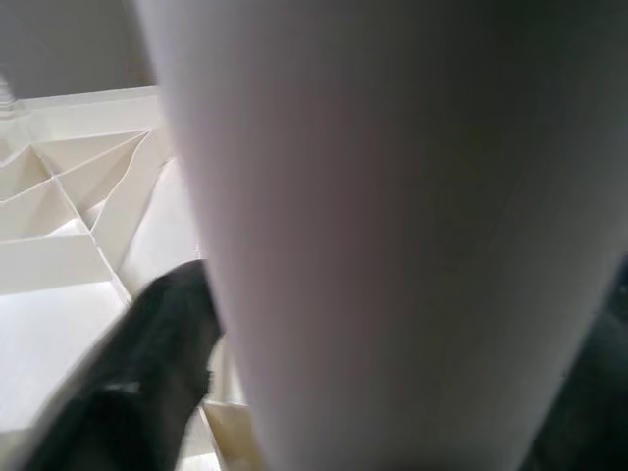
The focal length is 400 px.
Operator: Camera distance of pixel column 602, row 87?
Robot: Roughly 0.044 m.
Operator: Can you measure pixel column 169, row 308 to pixel column 589, row 154?
Robot: Roughly 0.065 m.
Operator: Pixel column 252, row 129: more than 0.03 m from the lens or not?
Robot: Yes.
